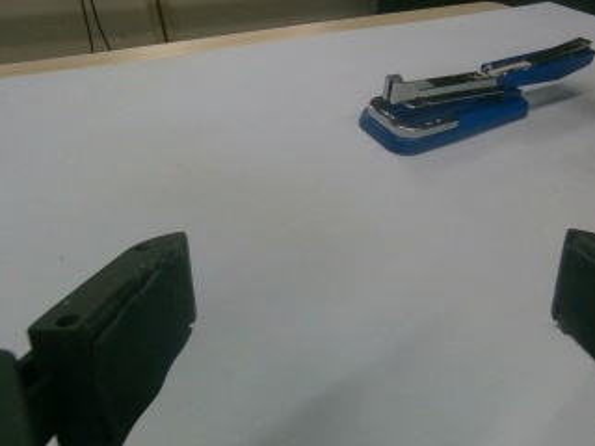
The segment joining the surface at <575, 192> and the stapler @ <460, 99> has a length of 10 cm.
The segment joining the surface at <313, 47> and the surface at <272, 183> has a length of 22 cm.
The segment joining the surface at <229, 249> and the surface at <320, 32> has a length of 40 cm.
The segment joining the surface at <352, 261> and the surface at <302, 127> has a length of 13 cm.
